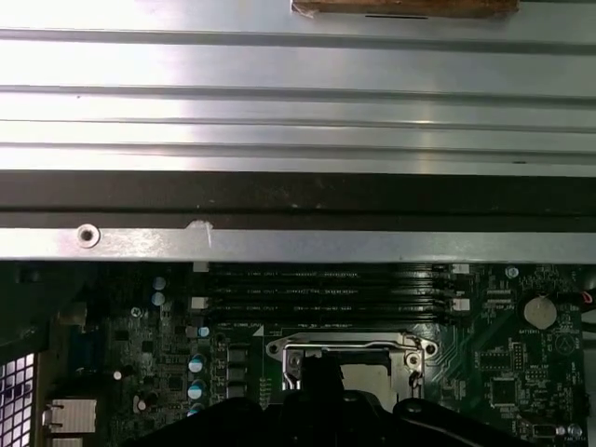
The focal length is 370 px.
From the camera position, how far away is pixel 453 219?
77 millimetres

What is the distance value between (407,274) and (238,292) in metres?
0.10

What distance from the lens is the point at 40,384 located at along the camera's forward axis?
18.3 cm

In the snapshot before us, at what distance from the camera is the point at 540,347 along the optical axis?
0.736 feet

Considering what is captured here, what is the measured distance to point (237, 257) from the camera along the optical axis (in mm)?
76

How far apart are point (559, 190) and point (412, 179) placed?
31mm

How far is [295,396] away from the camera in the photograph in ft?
0.36

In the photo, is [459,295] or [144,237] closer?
[144,237]

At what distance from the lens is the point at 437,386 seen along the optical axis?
0.724 feet

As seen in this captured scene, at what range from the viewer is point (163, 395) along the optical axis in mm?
216

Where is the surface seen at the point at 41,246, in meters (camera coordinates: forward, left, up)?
(0.075, 0.052, -0.004)

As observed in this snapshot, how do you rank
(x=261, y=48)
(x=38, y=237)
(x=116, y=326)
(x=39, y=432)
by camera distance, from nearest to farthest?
1. (x=38, y=237)
2. (x=39, y=432)
3. (x=116, y=326)
4. (x=261, y=48)

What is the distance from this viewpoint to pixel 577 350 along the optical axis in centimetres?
22.5

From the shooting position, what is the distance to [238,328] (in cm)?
22.0

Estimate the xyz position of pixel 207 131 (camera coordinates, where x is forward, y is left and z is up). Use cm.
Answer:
(25.2, 6.1, 6.5)

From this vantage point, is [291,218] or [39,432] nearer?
[291,218]

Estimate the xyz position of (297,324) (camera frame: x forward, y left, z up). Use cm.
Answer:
(22.0, -0.1, -5.8)

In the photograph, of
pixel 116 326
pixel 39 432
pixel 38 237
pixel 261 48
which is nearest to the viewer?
pixel 38 237

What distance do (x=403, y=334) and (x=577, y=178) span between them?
162 mm

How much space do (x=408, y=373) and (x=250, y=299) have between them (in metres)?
0.10

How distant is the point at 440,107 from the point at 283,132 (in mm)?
112

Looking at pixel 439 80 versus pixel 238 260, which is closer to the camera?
pixel 238 260
